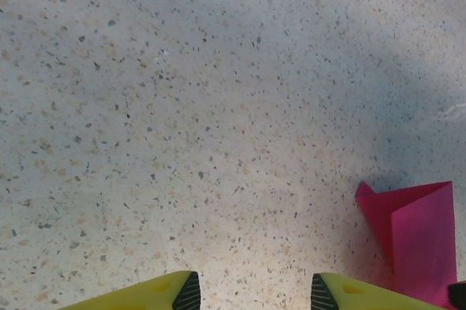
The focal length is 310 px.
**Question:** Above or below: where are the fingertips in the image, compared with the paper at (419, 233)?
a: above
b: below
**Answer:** b: below

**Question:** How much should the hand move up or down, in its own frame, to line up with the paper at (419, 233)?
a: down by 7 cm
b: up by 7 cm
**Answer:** a: down by 7 cm

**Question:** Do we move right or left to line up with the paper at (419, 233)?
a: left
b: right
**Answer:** b: right

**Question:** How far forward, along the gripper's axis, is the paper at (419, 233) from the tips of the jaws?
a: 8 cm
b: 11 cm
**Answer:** b: 11 cm

